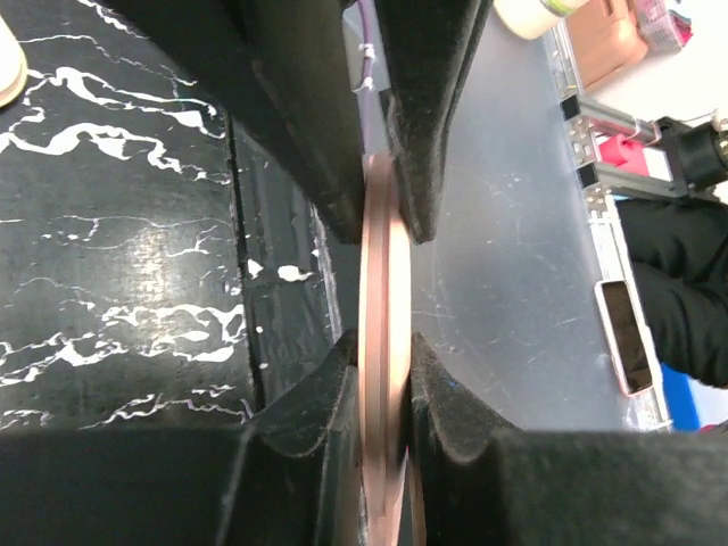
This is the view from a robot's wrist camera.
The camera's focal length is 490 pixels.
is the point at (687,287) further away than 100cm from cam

no

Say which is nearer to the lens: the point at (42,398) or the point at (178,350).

the point at (42,398)

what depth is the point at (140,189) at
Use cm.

around 34.3cm

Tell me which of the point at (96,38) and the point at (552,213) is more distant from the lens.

the point at (552,213)

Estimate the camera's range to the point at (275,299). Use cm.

around 37.7cm

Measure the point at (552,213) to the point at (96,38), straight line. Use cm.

around 51.7cm

